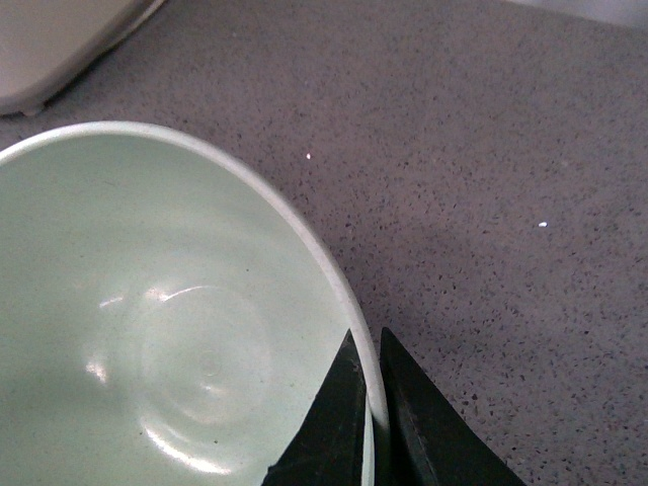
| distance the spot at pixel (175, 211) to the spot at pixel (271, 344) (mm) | 52 |
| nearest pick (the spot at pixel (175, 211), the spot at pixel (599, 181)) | spot at pixel (175, 211) |
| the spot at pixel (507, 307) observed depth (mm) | 215 |
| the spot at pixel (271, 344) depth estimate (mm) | 133 |
